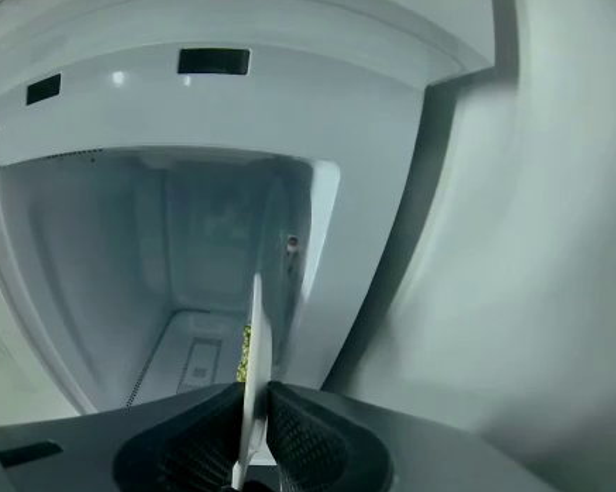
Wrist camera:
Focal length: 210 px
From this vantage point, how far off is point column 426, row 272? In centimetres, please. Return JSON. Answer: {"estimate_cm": 9.6}
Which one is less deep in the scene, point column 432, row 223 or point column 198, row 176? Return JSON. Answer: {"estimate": "point column 432, row 223"}
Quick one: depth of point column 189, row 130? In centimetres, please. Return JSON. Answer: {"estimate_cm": 6.8}
